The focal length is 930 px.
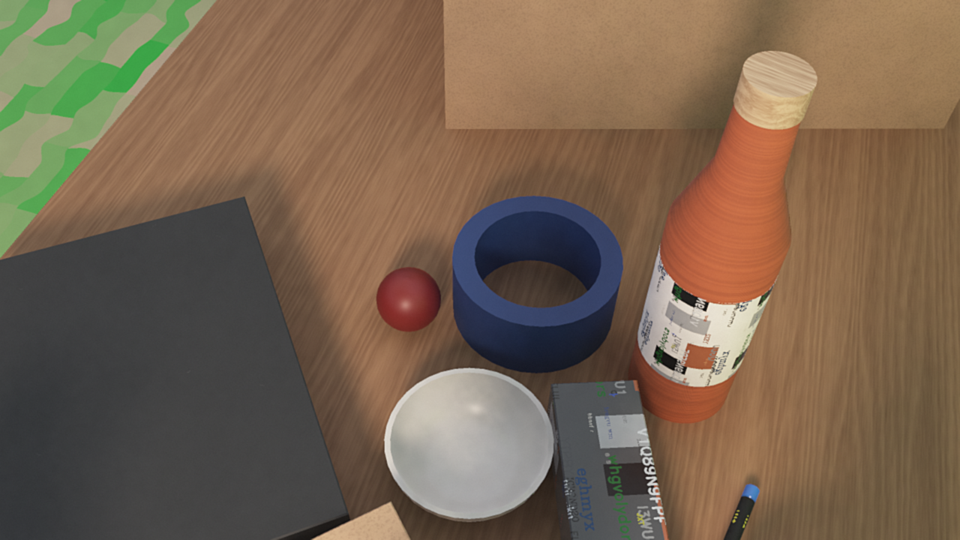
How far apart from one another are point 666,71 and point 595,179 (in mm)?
91

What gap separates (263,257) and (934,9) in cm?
47.2

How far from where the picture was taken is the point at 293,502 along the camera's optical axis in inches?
17.93

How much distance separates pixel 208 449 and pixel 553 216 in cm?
24.8

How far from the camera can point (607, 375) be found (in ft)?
1.835

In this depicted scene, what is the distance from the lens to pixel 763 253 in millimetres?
429

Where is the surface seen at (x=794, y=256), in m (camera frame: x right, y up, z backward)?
(0.211, 0.009, -0.622)

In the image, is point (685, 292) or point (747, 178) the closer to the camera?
point (747, 178)

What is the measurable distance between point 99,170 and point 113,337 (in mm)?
195

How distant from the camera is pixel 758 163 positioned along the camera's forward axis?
1.306ft

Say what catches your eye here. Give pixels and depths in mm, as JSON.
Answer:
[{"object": "bottle", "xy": [722, 248], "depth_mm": 427}]

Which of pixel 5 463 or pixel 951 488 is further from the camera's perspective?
pixel 951 488

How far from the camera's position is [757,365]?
0.565 metres

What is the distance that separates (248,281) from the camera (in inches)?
21.37

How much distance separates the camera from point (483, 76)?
659 mm

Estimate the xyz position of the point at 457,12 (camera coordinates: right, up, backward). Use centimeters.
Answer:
(-1.5, 17.2, -61.7)

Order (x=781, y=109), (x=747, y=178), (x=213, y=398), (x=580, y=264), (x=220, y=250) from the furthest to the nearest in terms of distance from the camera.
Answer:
(x=580, y=264)
(x=220, y=250)
(x=213, y=398)
(x=747, y=178)
(x=781, y=109)

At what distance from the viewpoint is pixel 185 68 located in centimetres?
73.7
